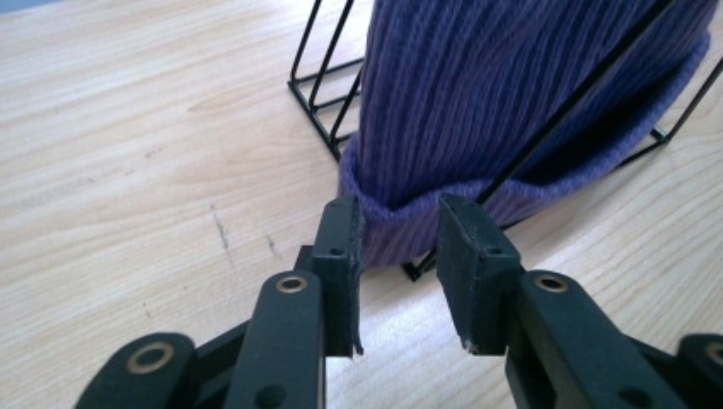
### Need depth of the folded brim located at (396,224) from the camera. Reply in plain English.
Depth: 13.2 cm.

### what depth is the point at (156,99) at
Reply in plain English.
24.7 cm.

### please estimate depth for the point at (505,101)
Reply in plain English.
12.9 cm from the camera.

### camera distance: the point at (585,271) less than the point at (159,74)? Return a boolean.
True

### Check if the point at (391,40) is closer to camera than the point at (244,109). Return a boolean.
True

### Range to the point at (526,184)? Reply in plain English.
That's 14.9 cm.

